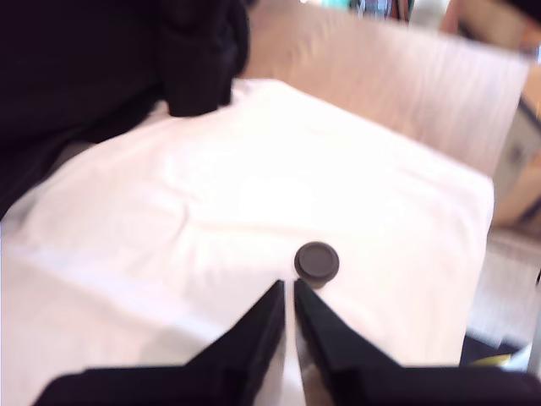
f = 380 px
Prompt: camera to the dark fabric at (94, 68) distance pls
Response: 33.3 cm

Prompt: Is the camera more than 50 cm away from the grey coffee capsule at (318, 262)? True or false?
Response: false

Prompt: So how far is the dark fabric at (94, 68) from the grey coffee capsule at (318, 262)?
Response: 25.4 cm

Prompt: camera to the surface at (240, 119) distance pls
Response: 41.8 cm

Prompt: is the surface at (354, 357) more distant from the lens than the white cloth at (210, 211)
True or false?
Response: false

